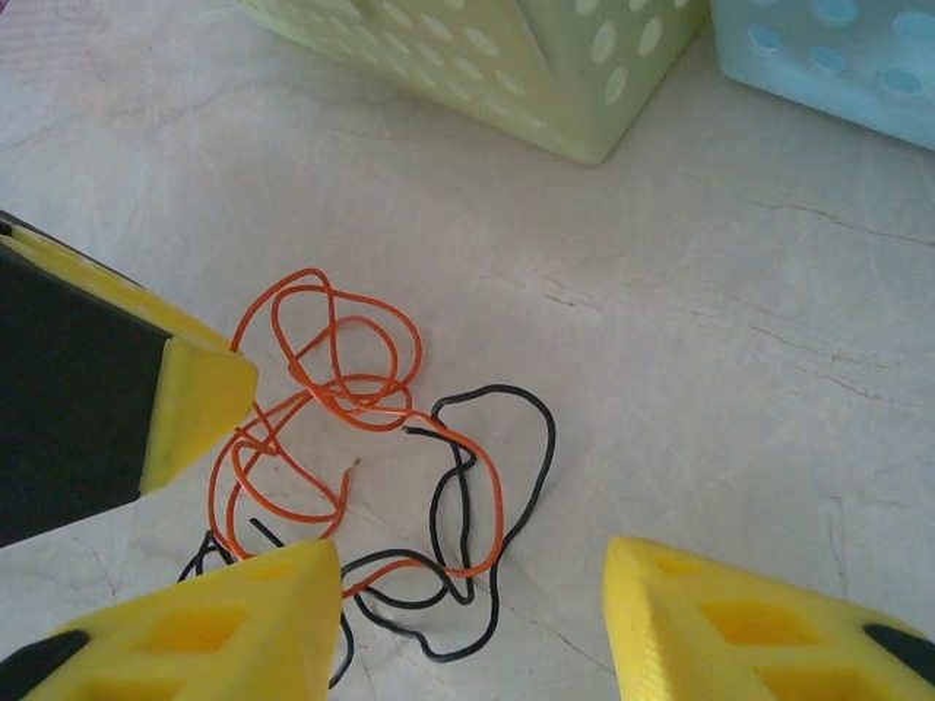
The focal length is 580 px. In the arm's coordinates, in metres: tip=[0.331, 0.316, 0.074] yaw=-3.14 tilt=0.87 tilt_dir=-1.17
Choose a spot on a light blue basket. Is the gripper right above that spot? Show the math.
Light blue basket: pixel (855, 59)
Going straight down, the gripper lands at: (568, 559)
Gap right in the image: about 0.075 m
Gap up in the image: about 0.096 m
Image right, in the arm's axes = (cos(yaw), sin(yaw)) = (cos(-3.14), sin(-3.14)) = (-1.000, -0.002)
Image up, in the arm's axes = (-sin(yaw), cos(yaw)) = (0.002, -1.000)
Move = gap right * image right + gap up * image up = 0.075 * (-1.000, -0.002) + 0.096 * (0.002, -1.000) = (-0.075, -0.096) m
Goal = tip + move = (0.331, 0.316) + (-0.075, -0.096) = (0.256, 0.220) m
Length of the move = sqrt((-0.075)^2 + (-0.096)^2) = 0.122 m
Lined up (within 0.02 m)? 0.122 >= 0.02, so no
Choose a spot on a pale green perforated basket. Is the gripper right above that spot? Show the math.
Pale green perforated basket: pixel (560, 73)
Going straight down, the gripper lands at: (568, 559)
Gap right in the image: about 0.019 m
Gap up in the image: about 0.102 m
Image right, in the arm's axes = (cos(yaw), sin(yaw)) = (cos(-3.14), sin(-3.14)) = (-1.000, -0.002)
Image up, in the arm's axes = (-sin(yaw), cos(yaw)) = (0.002, -1.000)
Move = gap right * image right + gap up * image up = 0.019 * (-1.000, -0.002) + 0.102 * (0.002, -1.000) = (-0.019, -0.102) m
Goal = tip + move = (0.331, 0.316) + (-0.019, -0.102) = (0.312, 0.214) m
Length of the move = sqrt((-0.019)^2 + (-0.102)^2) = 0.104 m
Lined up (within 0.02 m)? 0.104 >= 0.02, so no
